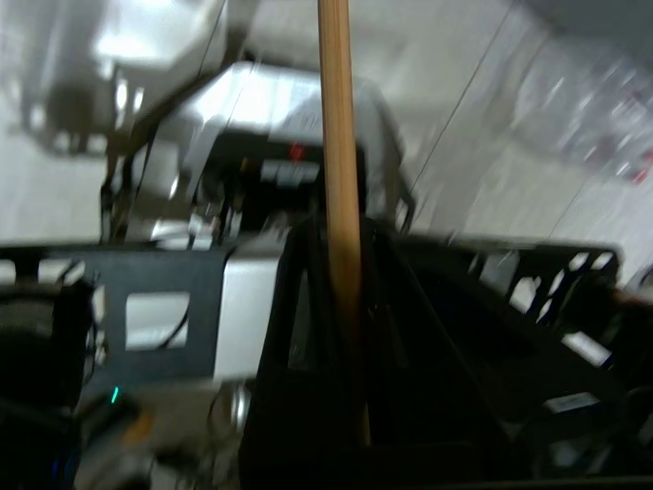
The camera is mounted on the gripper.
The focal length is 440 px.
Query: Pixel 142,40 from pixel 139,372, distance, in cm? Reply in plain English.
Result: The distance separating pixel 142,40 and pixel 139,372 is roughly 62.3 cm.
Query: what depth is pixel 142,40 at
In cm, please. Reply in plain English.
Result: In this image, the depth of pixel 142,40 is roughly 77.1 cm.
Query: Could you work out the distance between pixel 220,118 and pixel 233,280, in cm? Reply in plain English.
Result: Between pixel 220,118 and pixel 233,280, the distance is 34.1 cm.
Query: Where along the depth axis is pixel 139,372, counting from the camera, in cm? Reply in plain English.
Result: The camera's distance to pixel 139,372 comes out to 40.9 cm.
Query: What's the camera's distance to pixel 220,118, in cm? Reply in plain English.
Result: From the lens, pixel 220,118 is about 64.9 cm away.
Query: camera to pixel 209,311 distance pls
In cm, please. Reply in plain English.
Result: Judging by eye, pixel 209,311 is 40.8 cm from the camera.
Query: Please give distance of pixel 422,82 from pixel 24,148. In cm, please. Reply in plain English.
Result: Taking depth into account, pixel 422,82 and pixel 24,148 are 83.1 cm apart.
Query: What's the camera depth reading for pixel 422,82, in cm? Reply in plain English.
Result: The camera is separated from pixel 422,82 by 102.7 cm.
